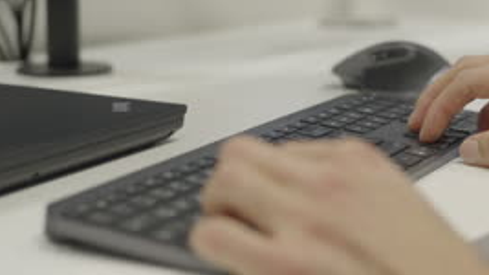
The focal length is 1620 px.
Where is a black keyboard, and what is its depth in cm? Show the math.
Pixel: (178, 180)
Edges: (50, 235), (475, 114)
Size in pixels = sqrt((475 - 50)**2 + (235 - 114)**2) = 442 px
Real size ~ 32.3 cm
Distance = focal length * real size / size in pixels = 1620 * 32.3 / 442 = 118.4 cm
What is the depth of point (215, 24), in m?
2.266
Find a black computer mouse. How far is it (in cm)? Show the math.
Pixel: (391, 68)
Edges: (334, 72), (447, 63)
Size in pixels = sqrt((447 - 334)**2 + (72 - 63)**2) = 113 px
Real size ~ 11.6 cm
Distance = focal length * real size / size in pixels = 1620 * 11.6 / 113 = 166.3 cm
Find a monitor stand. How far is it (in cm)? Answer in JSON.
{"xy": [63, 17], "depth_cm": 179.6}
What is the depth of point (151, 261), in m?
1.128
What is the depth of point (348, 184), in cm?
109.8
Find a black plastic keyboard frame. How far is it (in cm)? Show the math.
Pixel: (182, 255)
Edges: (50, 237), (475, 116)
Size in pixels = sqrt((475 - 50)**2 + (237 - 116)**2) = 442 px
Real size ~ 31.1 cm
Distance = focal length * real size / size in pixels = 1620 * 31.1 / 442 = 114.0 cm
